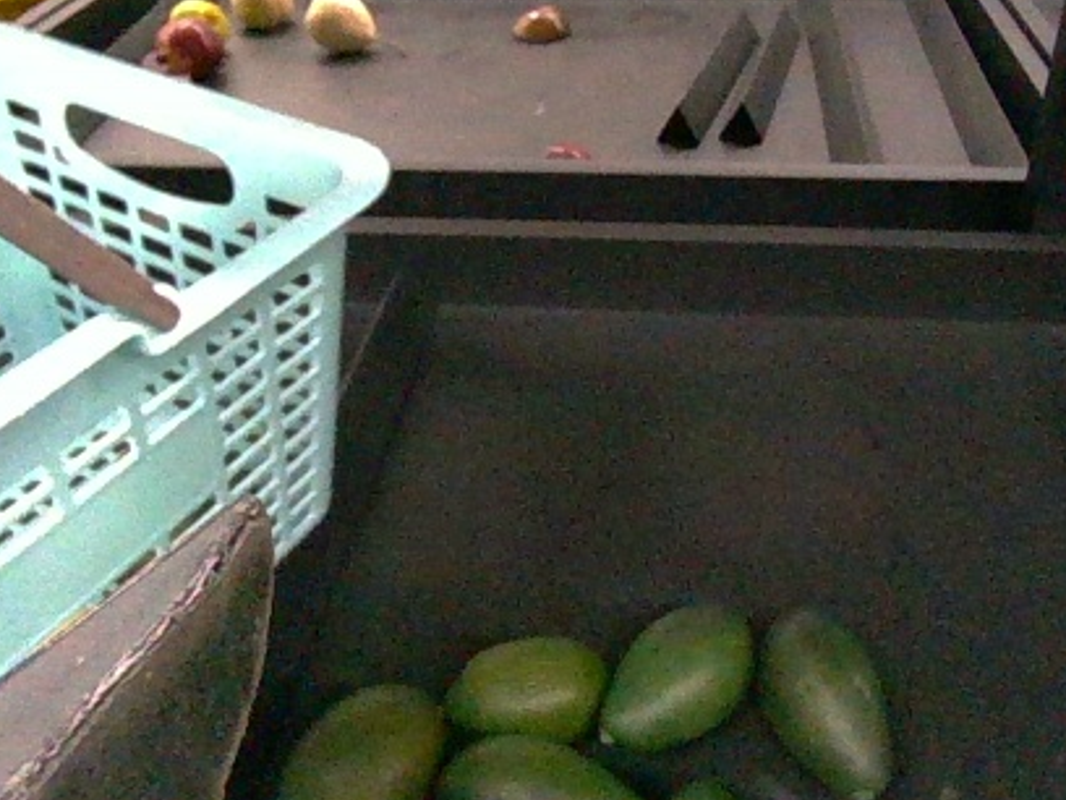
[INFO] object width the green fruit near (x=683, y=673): 2.3 inches
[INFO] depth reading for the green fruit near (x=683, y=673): 20.4 inches
